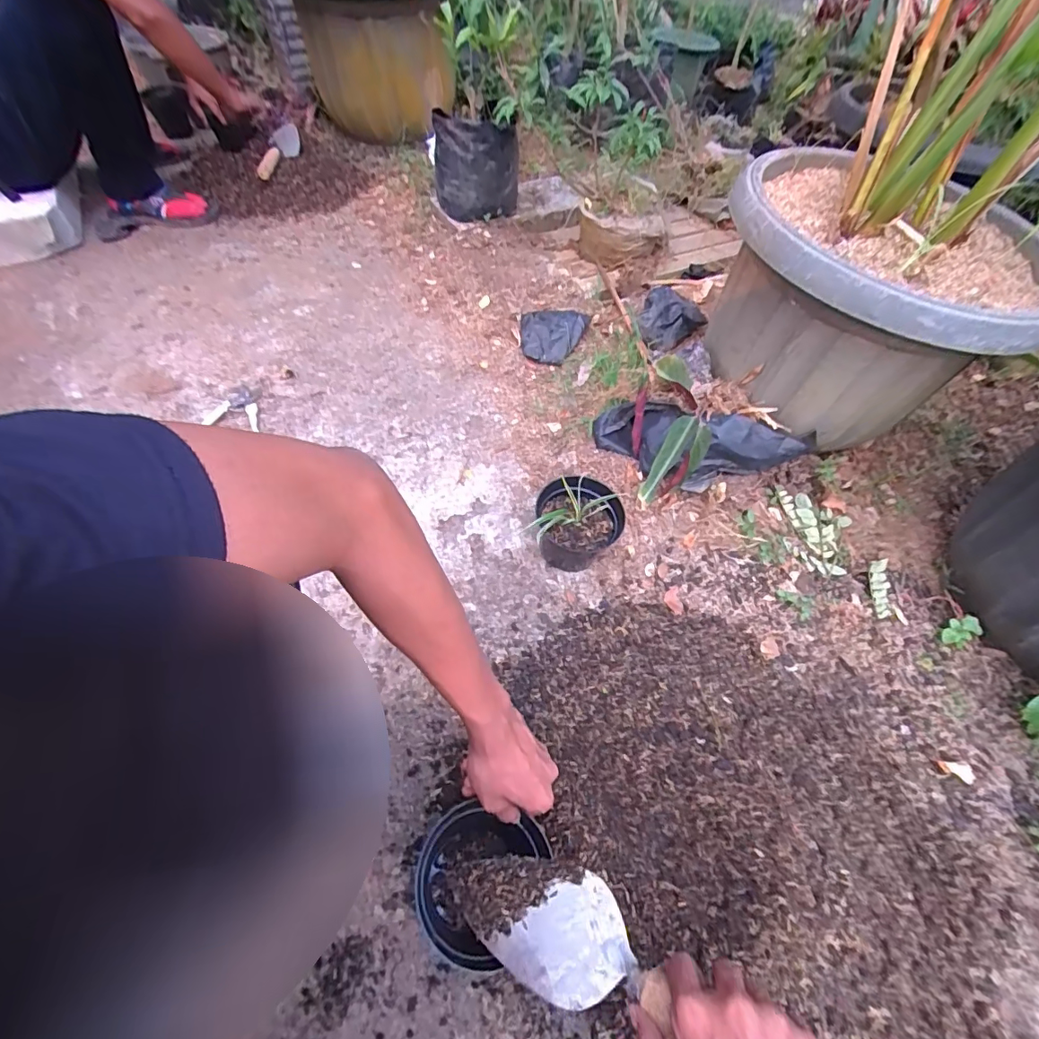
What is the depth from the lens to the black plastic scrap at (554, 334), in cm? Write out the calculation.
Edges: (519, 323), (589, 322)
Actual span across the view: about 15.2 cm
Apparent span = sqrt((589 - 519)^2 + (323 - 322)^2) = 70 px
Focal length: about 500 px
Distance = focal length * actual span / apparent span = 500 * 15.2 / 70 = 108.6 cm
